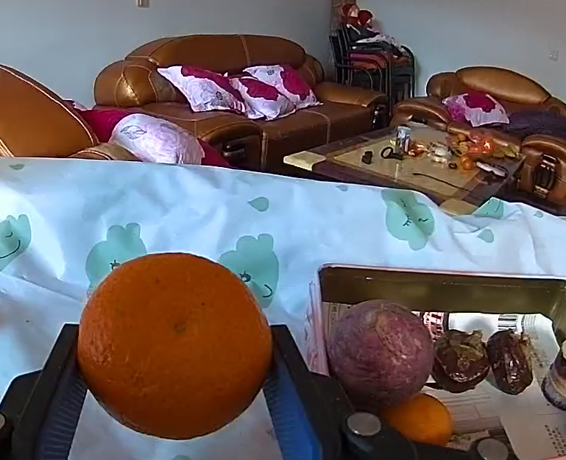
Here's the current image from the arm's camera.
From the camera, how far is the spot at 18,266? (Unit: centimetres) A rough figure will do.
29 centimeters

Estimate the distance that separates the spot at 499,196 and the spot at 70,116. (Unit: centimetres) A rough figure will do.
162 centimeters

How do the purple passion fruit located at 379,357 and the spot at 70,116 compare, which is closer to the camera?
the purple passion fruit located at 379,357

The spot at 482,377 is how far from the spot at 18,266? (Unit: centimetres) A rough figure will do.
32 centimeters

At what distance from the camera does the spot at 60,36 appear? (Unit: centimetres) A rough figure will do.
217 centimeters

does the spot at 544,255 sit further than 50 centimeters away from the lens
(Y/N)
N

